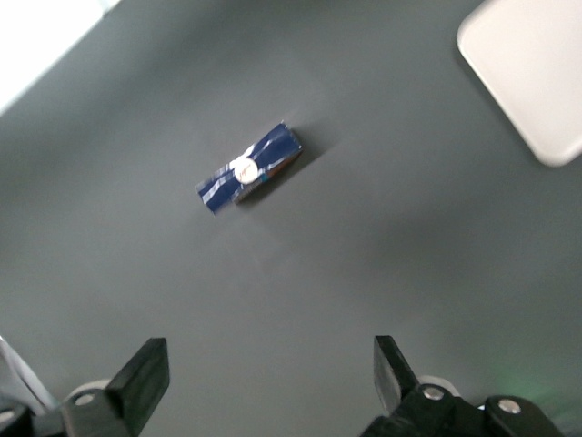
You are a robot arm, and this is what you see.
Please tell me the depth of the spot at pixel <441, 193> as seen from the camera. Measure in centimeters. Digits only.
52.9
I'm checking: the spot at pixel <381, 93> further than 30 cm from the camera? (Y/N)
Y.
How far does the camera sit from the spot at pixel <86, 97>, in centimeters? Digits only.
55.9
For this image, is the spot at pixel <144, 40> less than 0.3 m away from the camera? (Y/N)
N.
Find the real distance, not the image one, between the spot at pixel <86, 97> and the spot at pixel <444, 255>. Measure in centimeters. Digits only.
61.6
